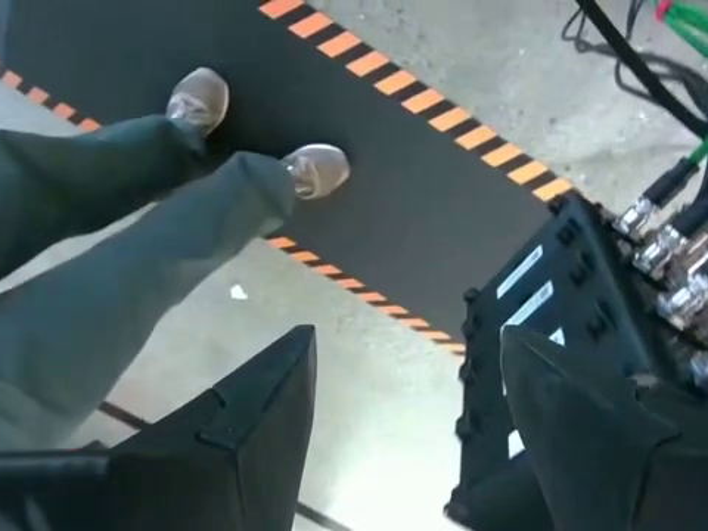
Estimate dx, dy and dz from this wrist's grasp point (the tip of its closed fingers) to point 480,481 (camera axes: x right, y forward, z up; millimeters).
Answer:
(40, 100, -77)

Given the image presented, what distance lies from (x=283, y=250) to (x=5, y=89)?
2.378ft

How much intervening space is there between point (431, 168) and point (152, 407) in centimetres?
119.6

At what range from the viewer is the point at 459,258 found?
1.065 m

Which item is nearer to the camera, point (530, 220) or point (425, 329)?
point (530, 220)

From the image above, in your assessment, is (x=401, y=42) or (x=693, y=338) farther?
(x=401, y=42)

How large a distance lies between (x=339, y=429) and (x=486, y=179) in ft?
2.864

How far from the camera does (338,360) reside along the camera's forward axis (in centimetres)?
129.4

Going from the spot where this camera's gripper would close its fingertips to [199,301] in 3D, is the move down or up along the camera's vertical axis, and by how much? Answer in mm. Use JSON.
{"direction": "down", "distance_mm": 78}

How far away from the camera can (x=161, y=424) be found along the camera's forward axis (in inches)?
2.50

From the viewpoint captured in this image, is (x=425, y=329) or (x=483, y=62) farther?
(x=425, y=329)

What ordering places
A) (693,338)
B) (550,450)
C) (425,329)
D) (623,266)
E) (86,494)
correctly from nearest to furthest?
(86,494)
(550,450)
(693,338)
(623,266)
(425,329)

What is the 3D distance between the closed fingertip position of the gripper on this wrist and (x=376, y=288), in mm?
1042

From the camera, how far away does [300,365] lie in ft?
0.276

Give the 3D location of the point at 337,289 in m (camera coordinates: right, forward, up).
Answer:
(-0.040, 1.177, -0.059)

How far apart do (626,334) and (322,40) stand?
852 mm

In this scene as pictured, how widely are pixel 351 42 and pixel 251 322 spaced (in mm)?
748

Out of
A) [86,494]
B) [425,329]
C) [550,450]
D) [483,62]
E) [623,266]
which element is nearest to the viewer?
[86,494]

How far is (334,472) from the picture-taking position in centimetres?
154.6

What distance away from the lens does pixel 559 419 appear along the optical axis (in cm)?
8.0

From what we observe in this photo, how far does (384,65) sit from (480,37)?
180 mm

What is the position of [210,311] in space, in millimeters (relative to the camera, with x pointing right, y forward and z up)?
(-385, 1310, -124)

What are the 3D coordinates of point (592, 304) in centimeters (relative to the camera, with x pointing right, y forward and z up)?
(11.0, 21.7, -1.8)

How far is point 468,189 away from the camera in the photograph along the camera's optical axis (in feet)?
3.211

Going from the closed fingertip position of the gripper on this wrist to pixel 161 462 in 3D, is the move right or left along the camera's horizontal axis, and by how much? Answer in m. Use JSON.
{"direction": "left", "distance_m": 0.031}

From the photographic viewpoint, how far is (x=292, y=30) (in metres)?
0.897

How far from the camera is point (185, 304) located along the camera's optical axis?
1.317 metres
